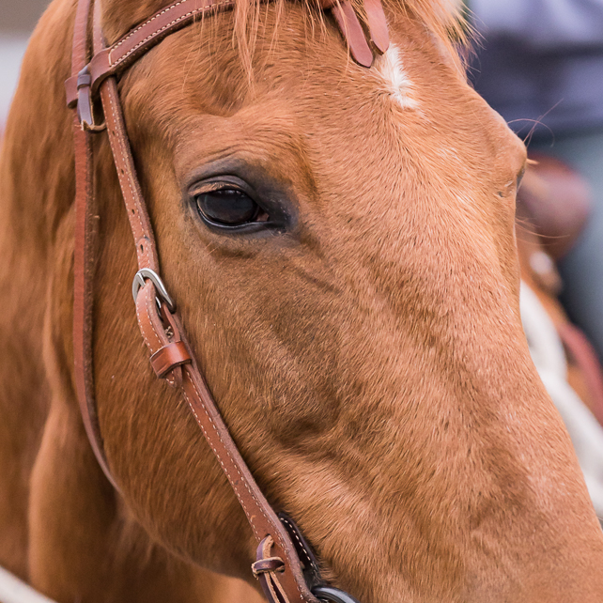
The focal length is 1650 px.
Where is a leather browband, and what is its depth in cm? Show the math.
Position in the image: (220, 3)
Edge pixels: (73, 56), (378, 0)
Apparent span = √((378 − 73)² + (56 − 0)²) = 310 px
Actual span ≈ 19.9 cm
Depth = focal length × actual span ÷ apparent span = 1650 × 19.9 ÷ 310 = 105.9 cm
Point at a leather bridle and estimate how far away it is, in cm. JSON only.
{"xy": [179, 372], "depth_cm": 103.6}
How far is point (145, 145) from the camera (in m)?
1.070
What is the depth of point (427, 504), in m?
0.960
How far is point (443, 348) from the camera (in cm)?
96.7
